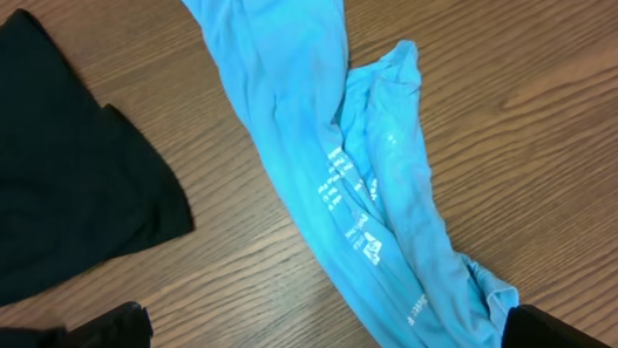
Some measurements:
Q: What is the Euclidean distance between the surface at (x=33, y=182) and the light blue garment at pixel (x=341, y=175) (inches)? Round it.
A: Around 12in
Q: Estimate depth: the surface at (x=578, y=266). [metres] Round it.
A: Around 0.32m
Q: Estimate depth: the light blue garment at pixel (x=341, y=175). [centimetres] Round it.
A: Around 34cm
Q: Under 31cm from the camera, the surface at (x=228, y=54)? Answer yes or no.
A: No
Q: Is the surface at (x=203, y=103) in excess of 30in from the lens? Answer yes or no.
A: No
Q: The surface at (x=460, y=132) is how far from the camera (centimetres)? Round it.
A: Around 36cm
